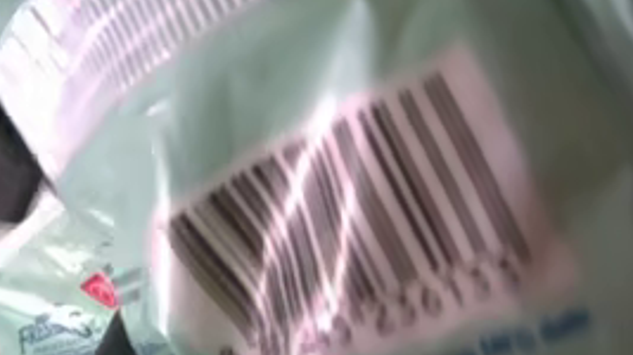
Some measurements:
Please verify whether the lens is less than 10cm from pixel (183, 261). yes
How far is pixel (212, 216) away from pixel (183, 261)? 0.5cm
Pixel (86, 105) and pixel (58, 34): distance? 0.7cm
What's the z-distance of pixel (112, 185) from the camera? 6.8cm
